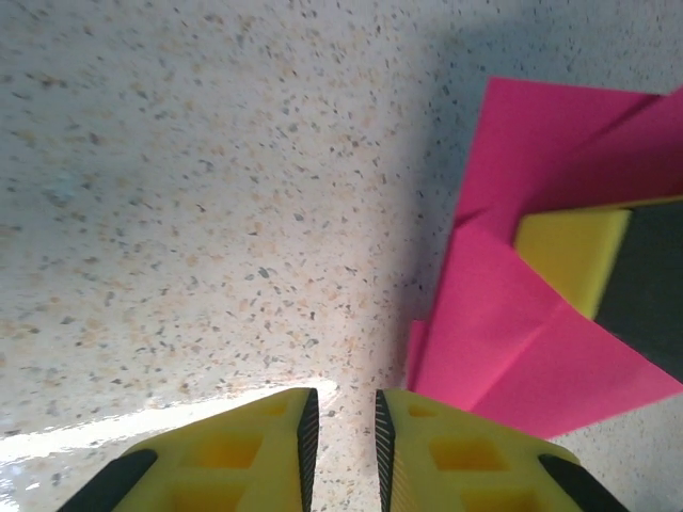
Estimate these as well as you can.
- The plane at (x=512, y=309) is how far from the camera?
- Approx. 16.6 cm.
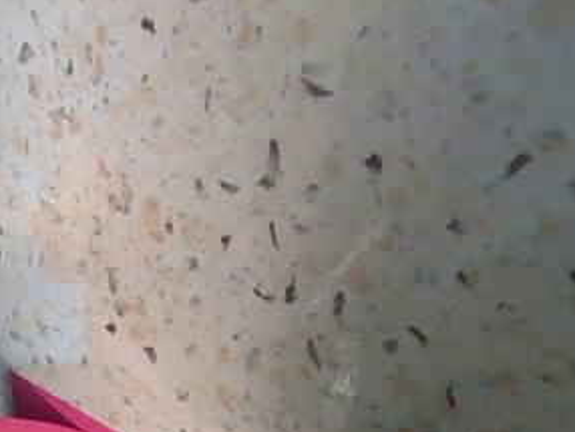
- The spot at pixel (x=1, y=238) is how far from the camera?
- Approx. 12.6 cm.
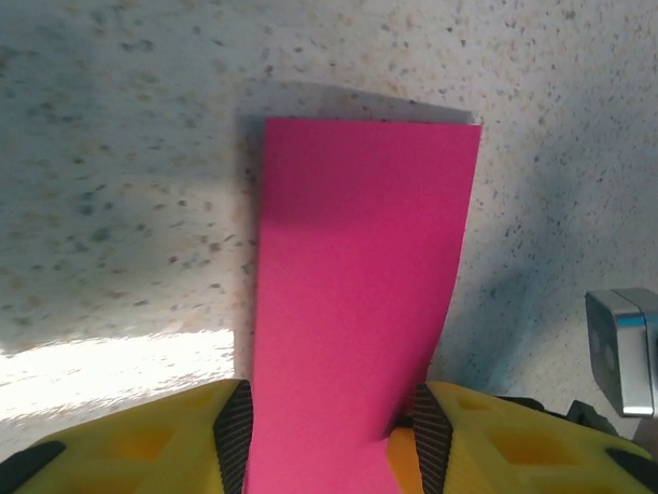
- The paper at (x=360, y=257) is how far from the camera?
- Approx. 14.7 cm.
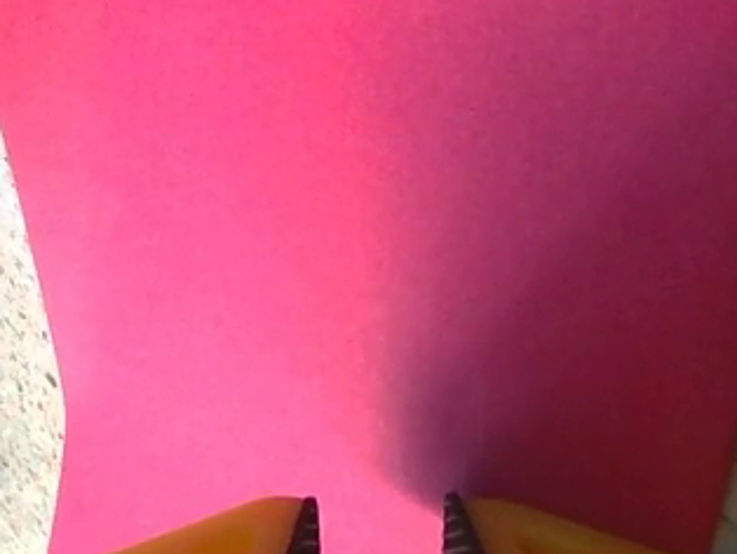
- The pink sheet at (x=414, y=97) is how far from the camera?
- Approx. 8.0 cm.
